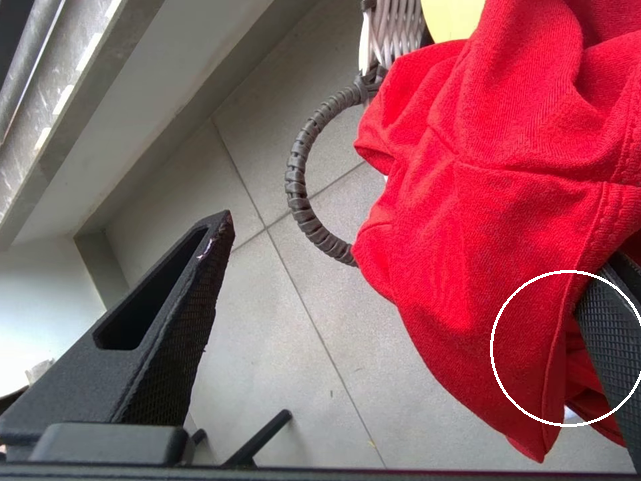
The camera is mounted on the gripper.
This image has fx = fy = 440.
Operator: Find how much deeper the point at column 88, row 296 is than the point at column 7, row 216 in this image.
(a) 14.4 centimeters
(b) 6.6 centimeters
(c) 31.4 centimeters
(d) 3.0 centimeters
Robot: c
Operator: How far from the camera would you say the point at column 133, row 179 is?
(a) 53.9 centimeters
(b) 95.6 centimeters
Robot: b
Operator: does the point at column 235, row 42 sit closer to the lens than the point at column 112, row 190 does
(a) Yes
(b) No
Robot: a
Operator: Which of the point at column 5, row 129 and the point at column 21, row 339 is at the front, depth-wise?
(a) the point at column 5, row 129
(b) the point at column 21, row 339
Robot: a
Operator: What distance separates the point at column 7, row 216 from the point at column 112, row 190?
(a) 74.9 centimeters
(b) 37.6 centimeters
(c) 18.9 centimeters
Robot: c
